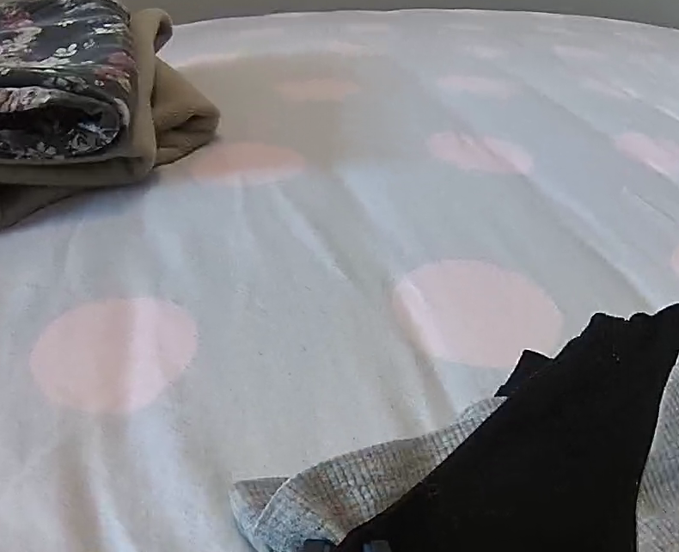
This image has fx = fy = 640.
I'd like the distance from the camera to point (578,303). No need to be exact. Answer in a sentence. The camera depth at point (578,303) is 271 mm.
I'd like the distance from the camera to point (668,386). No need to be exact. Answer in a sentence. The camera depth at point (668,386) is 185 mm.
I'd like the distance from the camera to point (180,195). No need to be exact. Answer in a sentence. The camera depth at point (180,195) is 360 mm.
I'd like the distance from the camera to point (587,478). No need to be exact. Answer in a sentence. The camera depth at point (587,478) is 161 mm.
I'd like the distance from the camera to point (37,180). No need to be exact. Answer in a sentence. The camera depth at point (37,180) is 341 mm.
